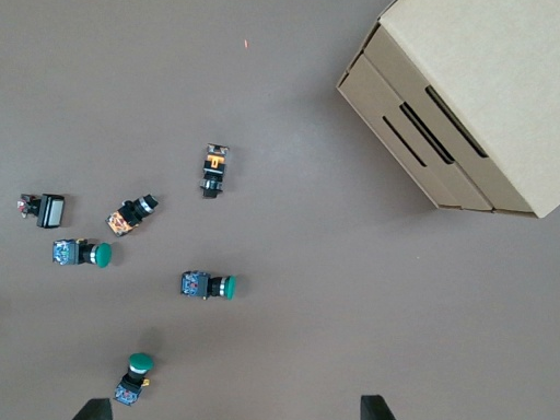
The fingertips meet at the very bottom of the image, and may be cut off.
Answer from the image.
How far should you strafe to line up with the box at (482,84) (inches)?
That's 8.3 in right.

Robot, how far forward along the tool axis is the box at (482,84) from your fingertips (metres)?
The box at (482,84): 0.240 m.

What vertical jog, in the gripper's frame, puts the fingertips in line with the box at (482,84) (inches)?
It's 7.2 in up.

